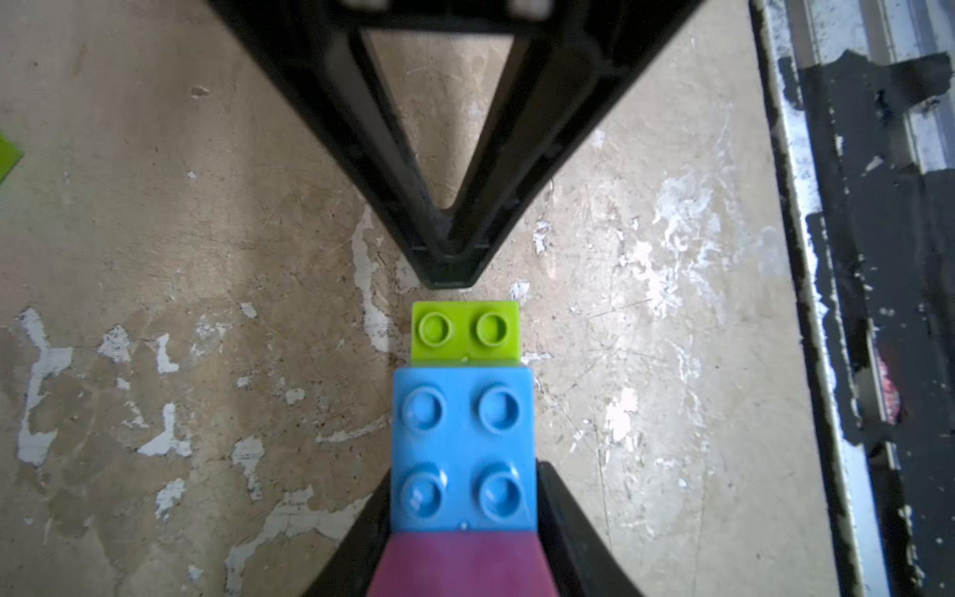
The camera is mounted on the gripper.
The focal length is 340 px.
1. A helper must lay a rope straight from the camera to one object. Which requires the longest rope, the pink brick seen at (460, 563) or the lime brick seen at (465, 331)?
the lime brick
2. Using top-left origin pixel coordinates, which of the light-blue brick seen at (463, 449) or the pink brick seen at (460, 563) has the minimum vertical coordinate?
the light-blue brick
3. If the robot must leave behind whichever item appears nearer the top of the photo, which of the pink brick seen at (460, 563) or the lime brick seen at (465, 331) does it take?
the pink brick
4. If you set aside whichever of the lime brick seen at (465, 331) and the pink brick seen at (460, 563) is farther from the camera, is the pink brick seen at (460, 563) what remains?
yes
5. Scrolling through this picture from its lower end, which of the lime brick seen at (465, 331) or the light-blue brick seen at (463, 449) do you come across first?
the light-blue brick
